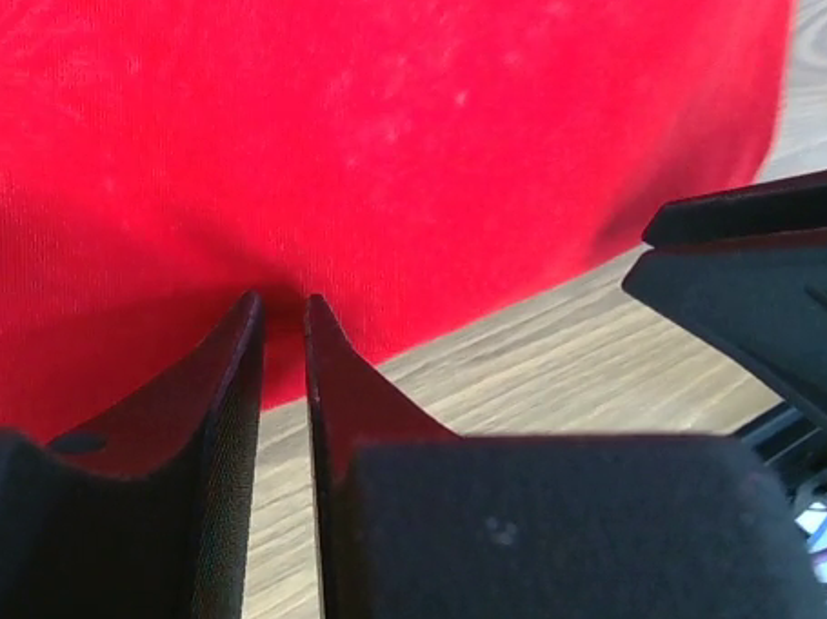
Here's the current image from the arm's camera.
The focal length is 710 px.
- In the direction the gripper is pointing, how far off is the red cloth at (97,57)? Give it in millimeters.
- 22 mm
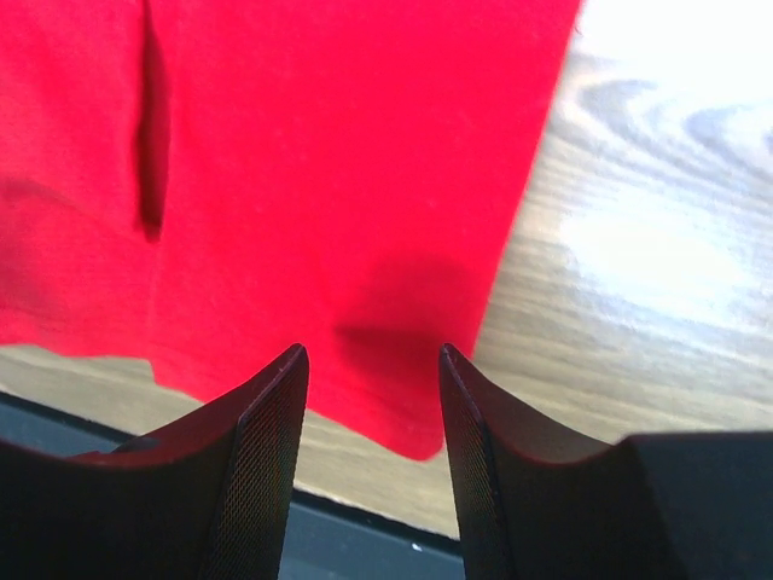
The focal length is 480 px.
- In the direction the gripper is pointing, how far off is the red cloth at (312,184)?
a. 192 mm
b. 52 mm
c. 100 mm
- b
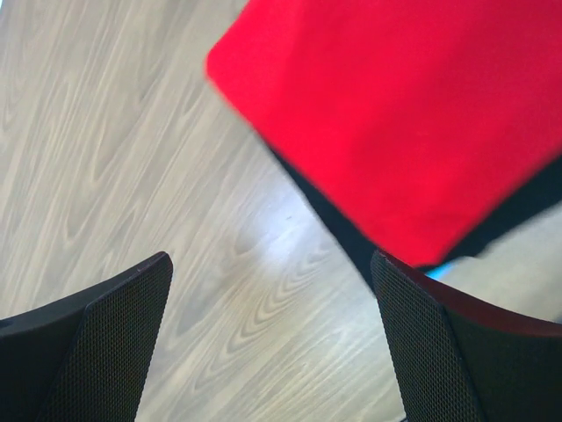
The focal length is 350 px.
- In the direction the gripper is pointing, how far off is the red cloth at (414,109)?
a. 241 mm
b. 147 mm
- b
